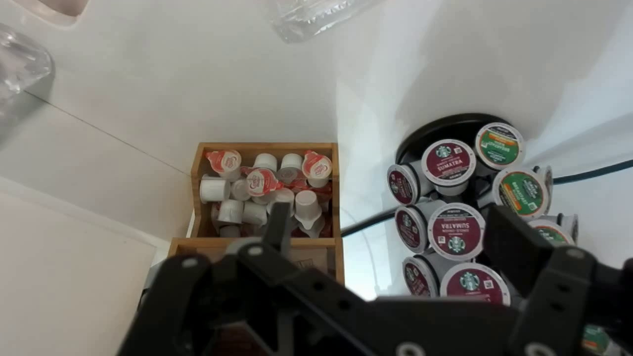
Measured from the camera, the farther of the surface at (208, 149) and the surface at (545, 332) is the surface at (208, 149).
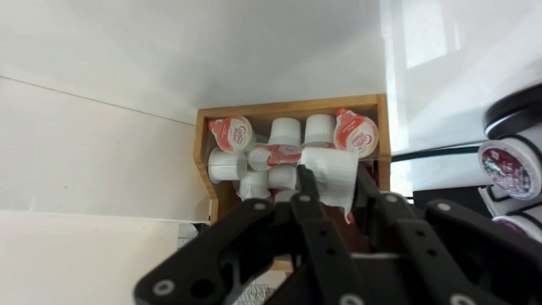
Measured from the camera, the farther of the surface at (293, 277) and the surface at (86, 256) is the surface at (86, 256).
